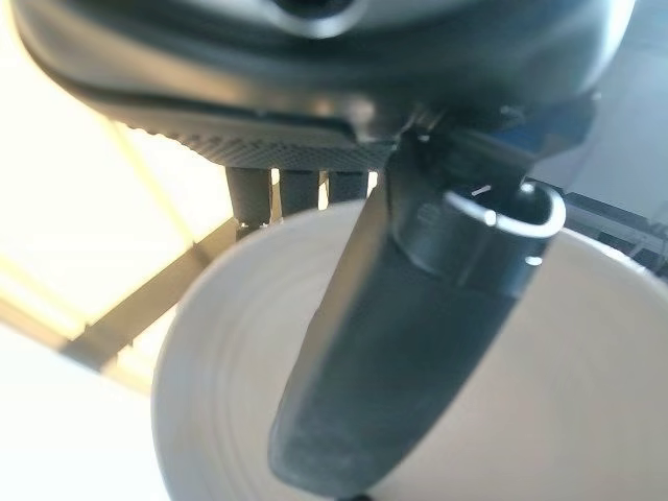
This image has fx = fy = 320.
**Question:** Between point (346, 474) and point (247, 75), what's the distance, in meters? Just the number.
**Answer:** 0.091

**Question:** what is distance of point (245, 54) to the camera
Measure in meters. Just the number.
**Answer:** 0.040

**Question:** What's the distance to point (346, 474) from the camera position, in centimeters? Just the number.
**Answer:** 8.4

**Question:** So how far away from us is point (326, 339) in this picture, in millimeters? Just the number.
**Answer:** 64

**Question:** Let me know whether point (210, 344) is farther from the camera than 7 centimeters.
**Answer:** Yes.

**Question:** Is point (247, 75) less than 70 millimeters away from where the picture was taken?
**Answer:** Yes.

